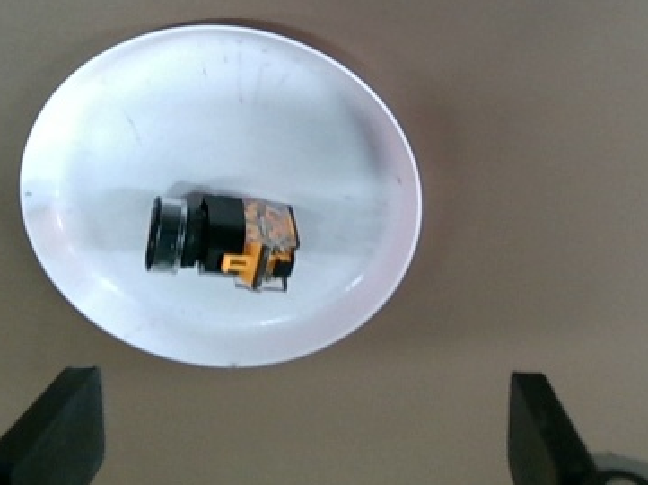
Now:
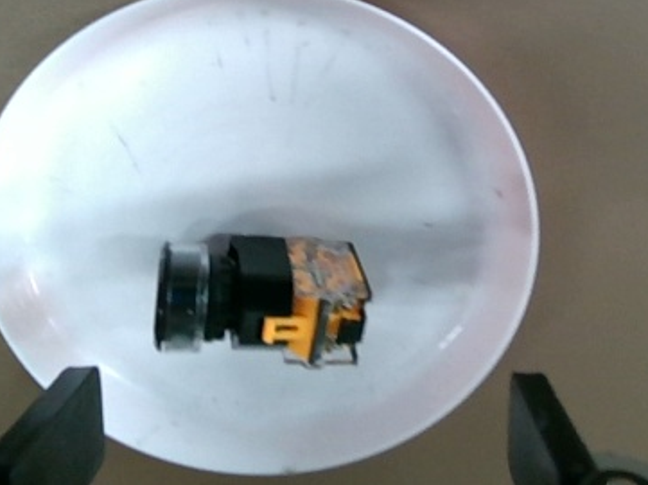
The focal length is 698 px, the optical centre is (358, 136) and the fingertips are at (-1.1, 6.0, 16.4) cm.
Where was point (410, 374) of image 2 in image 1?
[327, 303]
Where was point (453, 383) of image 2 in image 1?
[357, 312]
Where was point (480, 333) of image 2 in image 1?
[378, 278]
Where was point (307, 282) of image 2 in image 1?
[255, 232]
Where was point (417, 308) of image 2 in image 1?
[334, 256]
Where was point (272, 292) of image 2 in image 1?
[230, 237]
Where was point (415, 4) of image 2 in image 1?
[347, 44]
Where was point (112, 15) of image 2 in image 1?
[130, 40]
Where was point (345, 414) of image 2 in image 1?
[276, 327]
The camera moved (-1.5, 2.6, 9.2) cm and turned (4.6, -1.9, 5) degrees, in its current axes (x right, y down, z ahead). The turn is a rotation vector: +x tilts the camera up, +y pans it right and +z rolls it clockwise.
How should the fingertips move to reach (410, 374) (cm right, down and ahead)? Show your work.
In image 1: (327, 303)
Lens distortion: small
Corrected for the turn = (327, 303) rotated by (-4.6, 1.9, -5) degrees = (367, 364)
Shift in x = 367 - 410 = -43 px
Pixels from centre = 367 - 358 = 9 px
Depth = (focal length * move right - pixels from centre * move ahead) / shift = (698 * (-1.5) - 9 * 9.2) / (-43) = (-1047 - 82.8) / (-43) = -1129.8 / (-43) = 26.3 cm
Right of the camera = (x - centre x) * depth / focal length = (410 - 358) * 26.3 / 698 = 2.0 cm
Down from the camera = (y - centre y) * depth / focal length = (374 - 136) * 26.3 / 698 = 9.0 cm
Offset = (right, down, depth) - fingertips = (2.0, 9.0, 26.3) - (-1.1, 6.0, 16.4) = (3.1, 3.0, 9.9) cm
Between the fingers? no
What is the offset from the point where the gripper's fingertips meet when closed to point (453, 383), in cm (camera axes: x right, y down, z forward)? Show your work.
In image 1: (357, 312)
Lens distortion: small
Corrected for the turn = (357, 312) rotated by (-4.6, 1.9, -5) degrees = (399, 371)
Shift in x = 399 - 453 = -54 px
Pixels from centre = 399 - 358 = 41 px
Depth = (focal length * move right - pixels from centre * move ahead) / shift = (698 * (-1.5) - 41 * 9.2) / (-54) = (-1047 - 377.2) / (-54) = -1424.2 / (-54) = 26.4 cm
Right of the camera = (x - centre x) * depth / focal length = (453 - 358) * 26.4 / 698 = 3.6 cm
Down from the camera = (y - centre y) * depth / focal length = (383 - 136) * 26.4 / 698 = 9.3 cm
Offset = (right, down, depth) - fingertips = (3.6, 9.3, 26.4) - (-1.1, 6.0, 16.4) = (4.7, 3.3, 10.0) cm
Between the fingers? no
